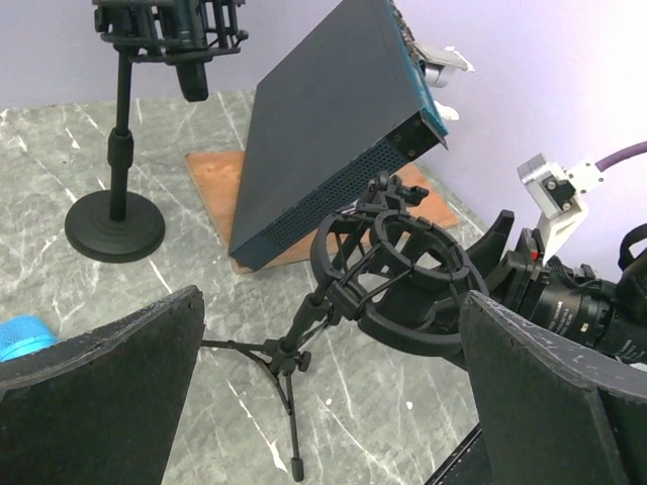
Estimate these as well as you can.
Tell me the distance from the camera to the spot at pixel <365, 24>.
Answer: Approx. 595 mm.
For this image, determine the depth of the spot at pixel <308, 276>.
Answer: Approx. 611 mm.
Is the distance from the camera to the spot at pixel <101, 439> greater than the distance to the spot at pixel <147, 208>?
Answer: No.
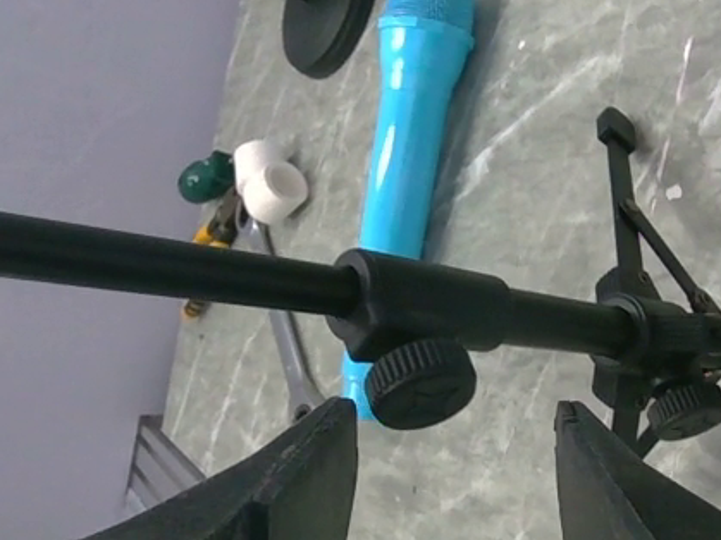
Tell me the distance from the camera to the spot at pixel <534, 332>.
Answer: Approx. 174 mm.
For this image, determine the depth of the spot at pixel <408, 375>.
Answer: Approx. 140 mm.
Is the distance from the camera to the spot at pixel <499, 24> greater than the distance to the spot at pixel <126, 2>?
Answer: No.
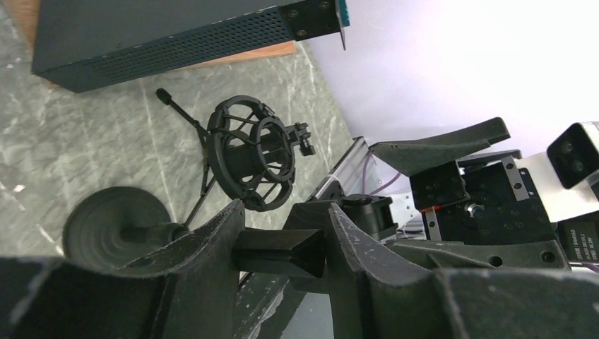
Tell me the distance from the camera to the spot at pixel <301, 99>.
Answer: Approx. 642 mm.
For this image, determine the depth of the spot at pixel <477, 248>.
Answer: Approx. 227 mm.
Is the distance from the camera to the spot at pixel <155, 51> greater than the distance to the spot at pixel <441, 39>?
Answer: No.
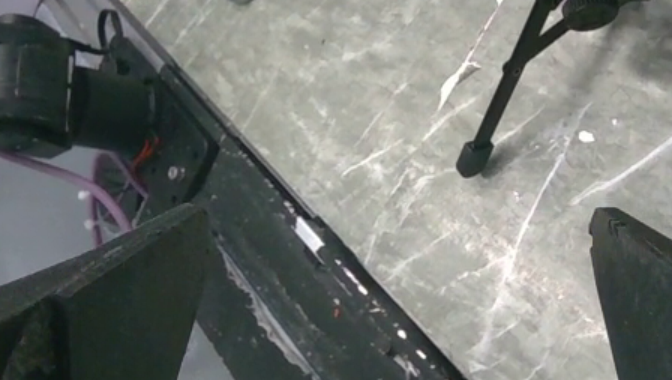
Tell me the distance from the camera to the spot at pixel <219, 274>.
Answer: Approx. 478 mm.
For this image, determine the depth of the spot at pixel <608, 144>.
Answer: Approx. 289 mm.
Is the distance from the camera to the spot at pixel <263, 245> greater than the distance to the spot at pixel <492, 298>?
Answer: Yes.
